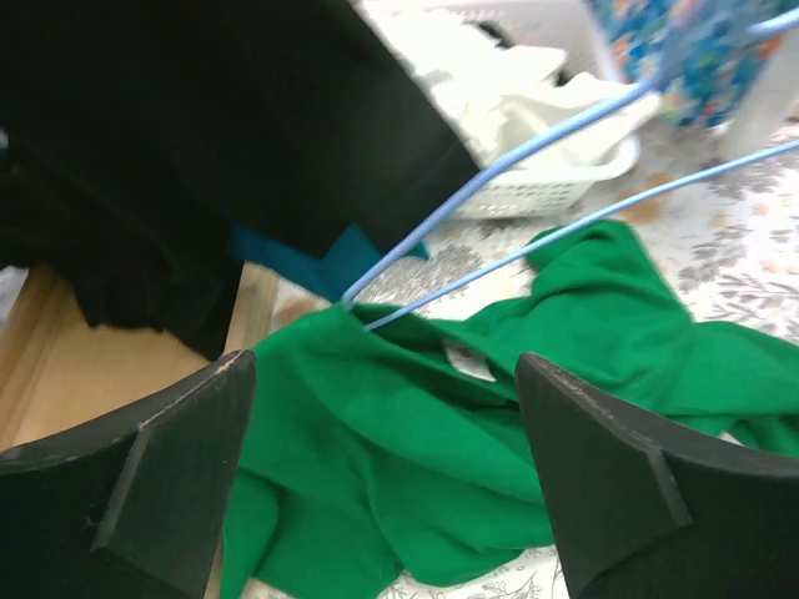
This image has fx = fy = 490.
1. so is the green cloth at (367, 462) left of the tool tip or what
Reply YES or NO.
YES
2. What's the camera depth reading for the green cloth?
about 0.340 m
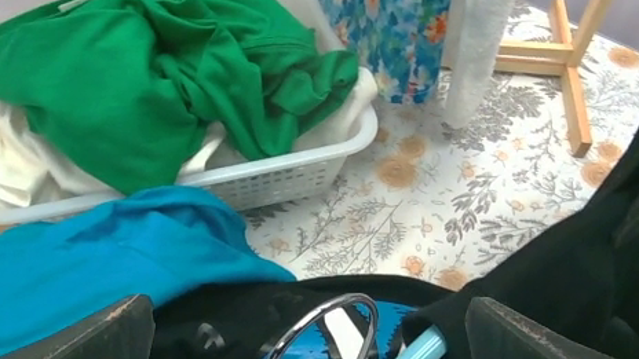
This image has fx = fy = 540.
3. so is the white basket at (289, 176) left of the tool tip or what
Reply YES or NO.
YES
4. What's the camera depth reading for the blue cloth at (17, 286)?
about 0.356 m
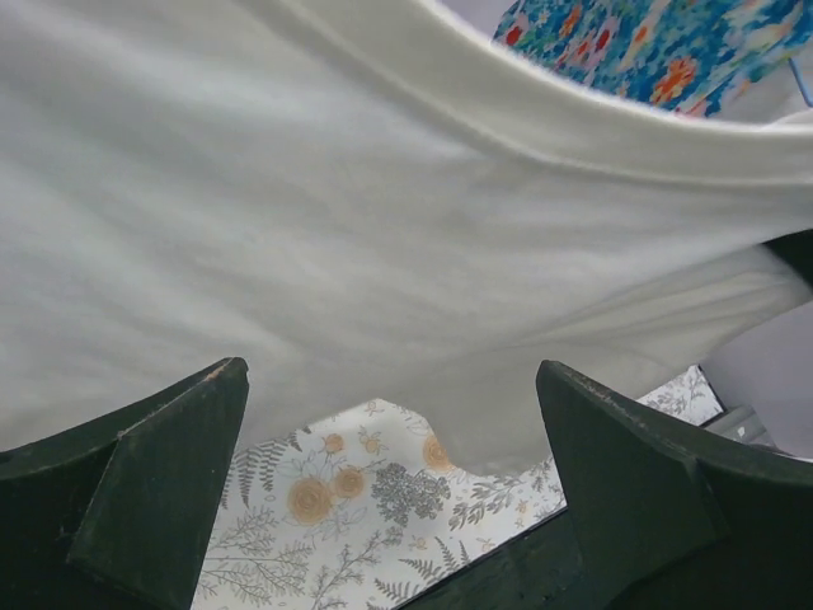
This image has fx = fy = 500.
5. so is the t-shirt at (574, 228) left of the tool tip or what
Reply YES or NO.
NO
6. What's the camera depth reading for the rose-print cloth at (346, 514)?
about 0.462 m
